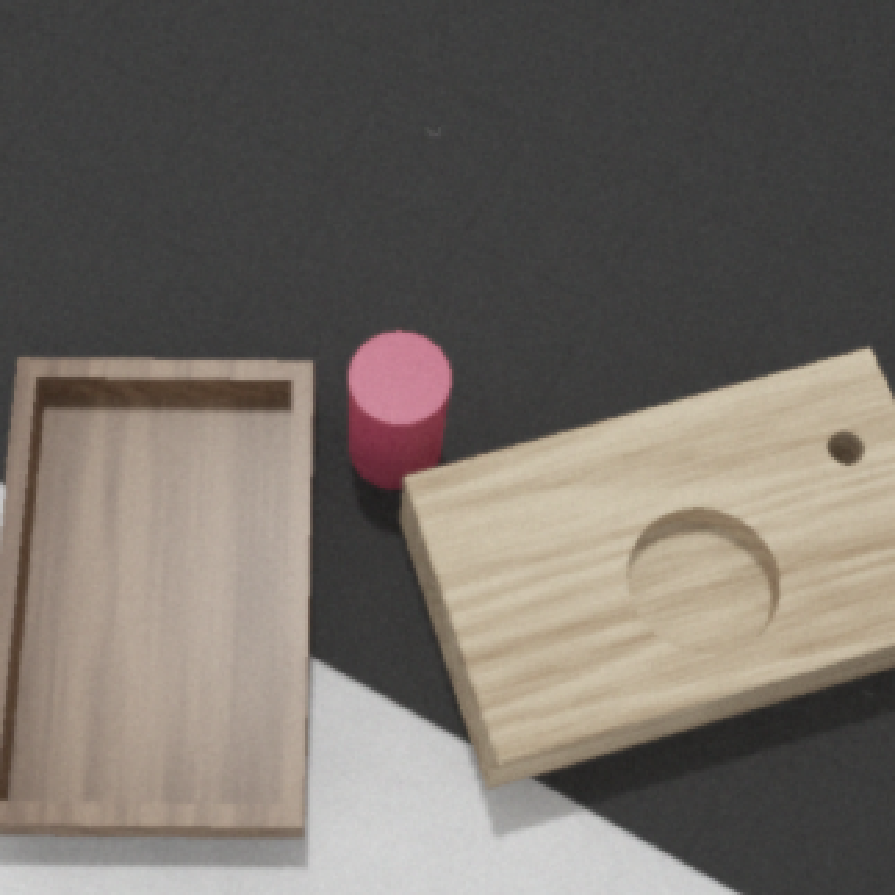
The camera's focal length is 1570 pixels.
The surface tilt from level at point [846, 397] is 0°.
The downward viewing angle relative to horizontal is 68°.
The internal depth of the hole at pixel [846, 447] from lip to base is 1.2 centimetres.
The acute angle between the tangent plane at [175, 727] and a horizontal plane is 0°.
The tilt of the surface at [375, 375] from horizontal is 0°.
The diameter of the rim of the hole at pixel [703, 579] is 2.8 centimetres.
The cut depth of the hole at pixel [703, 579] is 0.8 centimetres.
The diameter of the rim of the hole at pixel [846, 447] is 0.7 centimetres.
